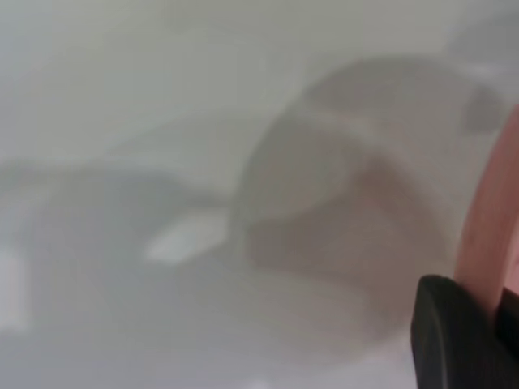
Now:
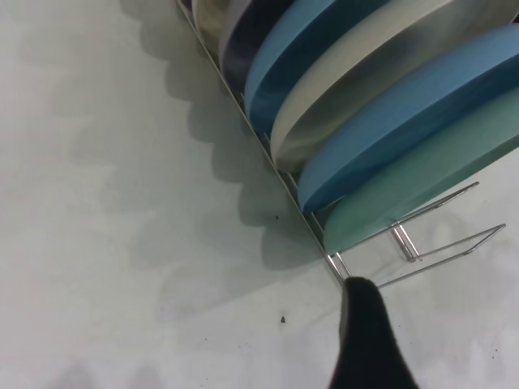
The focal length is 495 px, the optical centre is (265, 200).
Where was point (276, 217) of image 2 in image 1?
out of view
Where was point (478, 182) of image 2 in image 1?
out of view
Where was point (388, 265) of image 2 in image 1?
out of view
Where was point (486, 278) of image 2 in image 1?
out of view
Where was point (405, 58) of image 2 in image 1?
out of view
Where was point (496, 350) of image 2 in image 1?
out of view
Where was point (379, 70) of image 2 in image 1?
out of view
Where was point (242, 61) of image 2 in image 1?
out of view
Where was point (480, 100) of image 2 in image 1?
out of view
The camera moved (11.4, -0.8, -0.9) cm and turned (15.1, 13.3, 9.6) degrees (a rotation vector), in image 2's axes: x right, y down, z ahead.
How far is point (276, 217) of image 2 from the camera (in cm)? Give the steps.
Same point in image 1: out of view, so can't triangulate
Depth ≈ 36.4 cm
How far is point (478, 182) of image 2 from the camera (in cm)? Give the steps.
Same point in image 1: out of view, so can't triangulate
Depth ≈ 48.6 cm
